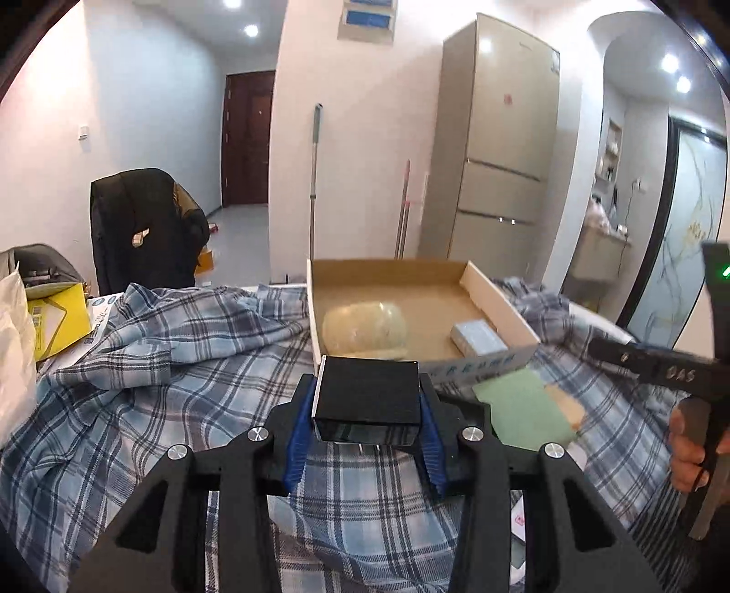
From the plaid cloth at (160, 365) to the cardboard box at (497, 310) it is 0.378 m.
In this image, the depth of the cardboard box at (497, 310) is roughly 0.335 m.
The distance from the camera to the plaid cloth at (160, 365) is 0.188 m.
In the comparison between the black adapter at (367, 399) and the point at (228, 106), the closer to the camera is the black adapter at (367, 399).
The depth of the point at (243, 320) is 0.287 m.
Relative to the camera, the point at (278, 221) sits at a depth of 1.553 m.
